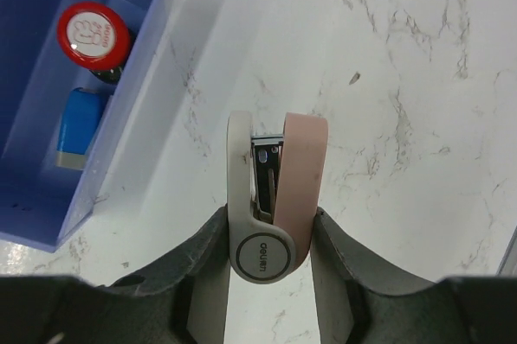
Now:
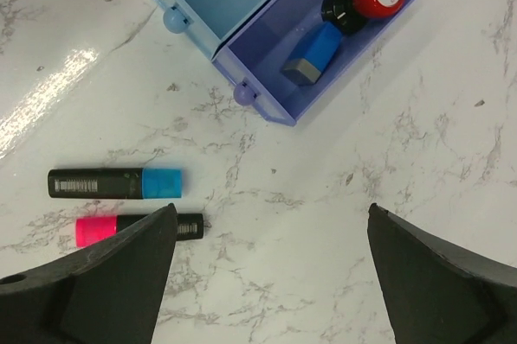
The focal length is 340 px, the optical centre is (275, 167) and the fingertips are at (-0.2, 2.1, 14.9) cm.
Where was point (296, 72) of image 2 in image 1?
[61, 167]
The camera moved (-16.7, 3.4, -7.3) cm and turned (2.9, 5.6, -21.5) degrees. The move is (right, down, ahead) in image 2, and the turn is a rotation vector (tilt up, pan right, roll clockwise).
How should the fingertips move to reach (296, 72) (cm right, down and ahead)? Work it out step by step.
Same point in image 1: (61, 167)
Lens distortion: small
With the camera's turn undone = (61, 167) rotated by (-2.9, -5.6, 21.5) degrees = (26, 94)
Parallax in x = 26 - 296 = -270 px
Pixels from centre = 26 - 275 = -249 px
Depth = (focal length · move right - pixels from centre · move ahead) / parallax = (340 · (-16.7) - (-249) · (-7.3)) / (-270) = (-5678 - 1817.7) / (-270) = -7495.7 / (-270) = 27.8 cm
Right of the camera = (x - centre x) · depth / focal length = (296 - 275) · 27.8 / 340 = 1.7 cm
Down from the camera = (y - centre y) · depth / focal length = (72 - 167) · 27.8 / 340 = -7.8 cm
From the fingertips = (right, down, depth) - fingertips = (1.7, -7.8, 27.8) - (-0.2, 2.1, 14.9) = (1.9, -9.9, 12.9) cm
Between the fingers? no
